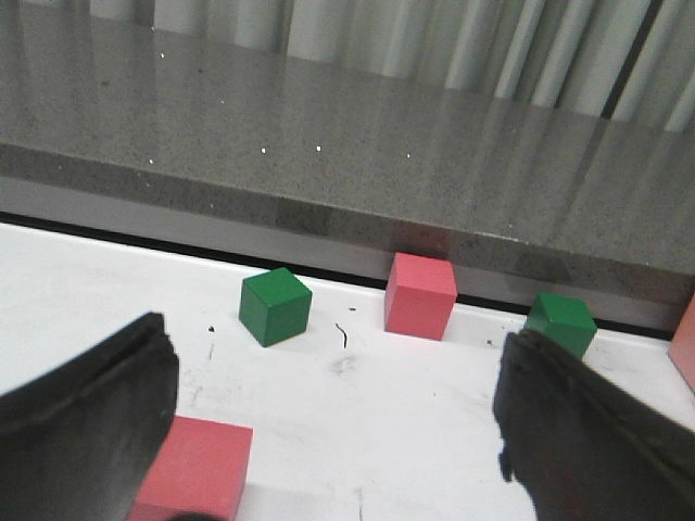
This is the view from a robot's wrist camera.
[request] between the spot at x=441, y=366 and the spot at x=316, y=472 which is further from camera
[reply] the spot at x=441, y=366
[request] Is the spot at x=60, y=229 further away from the camera than the spot at x=597, y=76? Answer yes or no.
[reply] no
[request] Between the spot at x=189, y=398 and the spot at x=640, y=367, which is further from where the shot was taken?
[reply] the spot at x=640, y=367
[request] depth of the spot at x=308, y=181
(in cm)
[reply] 59.0cm
[request] Quick check: how far is the spot at x=597, y=76 from the spot at x=60, y=229, in cm?
[reply] 102.4cm
